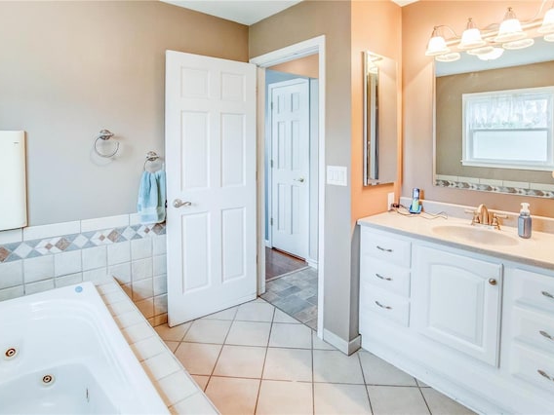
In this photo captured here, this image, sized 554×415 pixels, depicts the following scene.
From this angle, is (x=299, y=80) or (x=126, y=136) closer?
(x=126, y=136)

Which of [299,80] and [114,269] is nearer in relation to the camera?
[114,269]

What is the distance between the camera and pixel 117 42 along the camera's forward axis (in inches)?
93.2

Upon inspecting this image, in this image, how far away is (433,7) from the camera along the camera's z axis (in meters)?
2.35

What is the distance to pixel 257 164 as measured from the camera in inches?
122

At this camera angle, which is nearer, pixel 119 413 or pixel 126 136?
pixel 119 413

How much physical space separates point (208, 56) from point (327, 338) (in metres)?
2.23

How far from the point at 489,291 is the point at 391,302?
58cm

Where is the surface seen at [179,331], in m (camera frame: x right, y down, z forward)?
(-0.71, 0.91, 2.64)

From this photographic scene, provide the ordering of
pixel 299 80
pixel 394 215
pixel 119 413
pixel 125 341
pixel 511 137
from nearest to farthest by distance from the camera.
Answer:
pixel 119 413, pixel 125 341, pixel 511 137, pixel 394 215, pixel 299 80

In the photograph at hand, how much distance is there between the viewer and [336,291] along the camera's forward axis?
7.91ft

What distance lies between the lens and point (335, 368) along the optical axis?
2196 mm

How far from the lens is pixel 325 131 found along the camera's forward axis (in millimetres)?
2363

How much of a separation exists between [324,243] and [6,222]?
6.21 feet

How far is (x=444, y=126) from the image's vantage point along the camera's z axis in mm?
2404

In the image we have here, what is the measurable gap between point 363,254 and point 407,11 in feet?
5.67

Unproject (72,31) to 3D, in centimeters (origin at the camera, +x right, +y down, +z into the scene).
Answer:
(-123, -106, 219)

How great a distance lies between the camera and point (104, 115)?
235 cm

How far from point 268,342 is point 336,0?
7.46 ft

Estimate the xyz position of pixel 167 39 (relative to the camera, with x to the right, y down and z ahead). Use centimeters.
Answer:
(-78, -120, 258)

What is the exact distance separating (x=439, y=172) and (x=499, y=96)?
0.58 metres

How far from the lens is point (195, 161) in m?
2.66

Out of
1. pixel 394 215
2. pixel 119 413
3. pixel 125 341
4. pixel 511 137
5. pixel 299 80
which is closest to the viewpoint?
pixel 119 413
